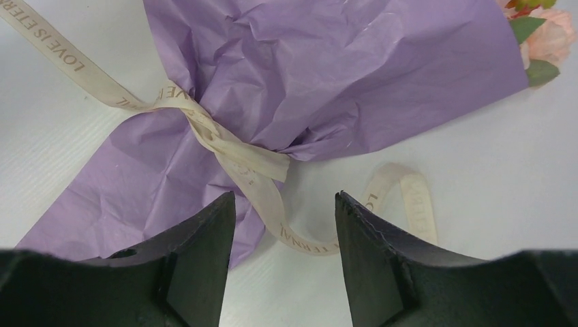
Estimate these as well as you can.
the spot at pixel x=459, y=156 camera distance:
27 centimetres
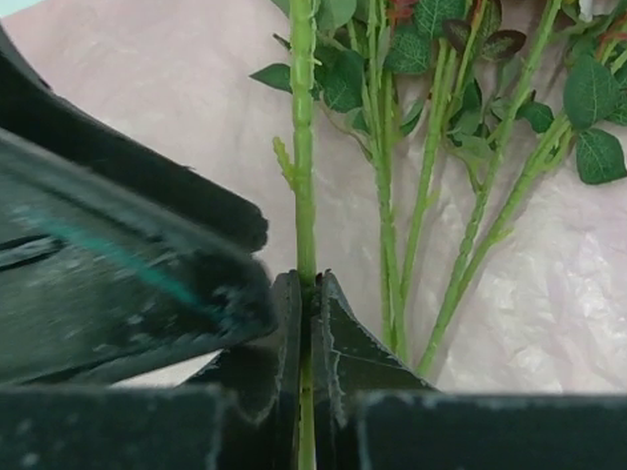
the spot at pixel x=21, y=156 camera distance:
9 centimetres
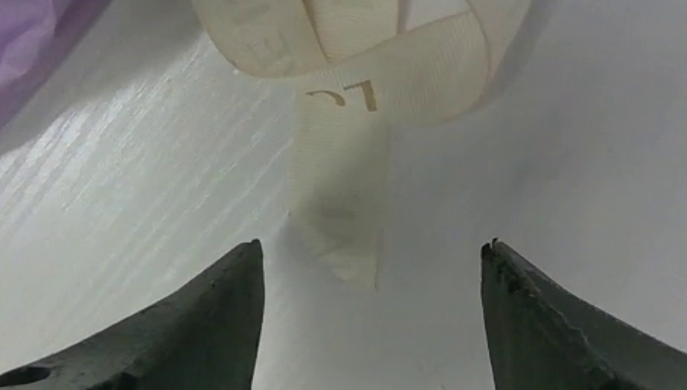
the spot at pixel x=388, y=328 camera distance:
17 centimetres
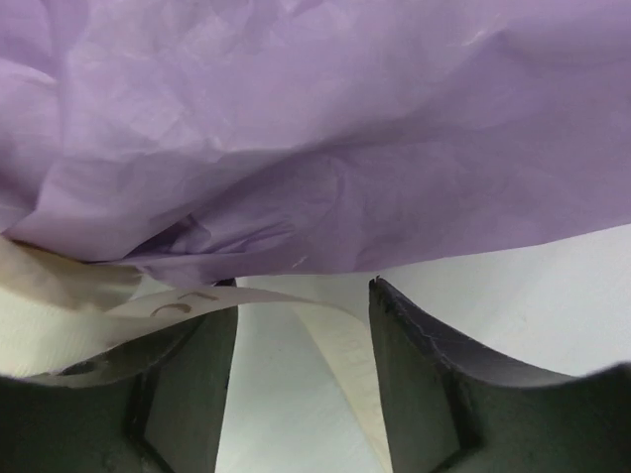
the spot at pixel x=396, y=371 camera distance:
12 centimetres
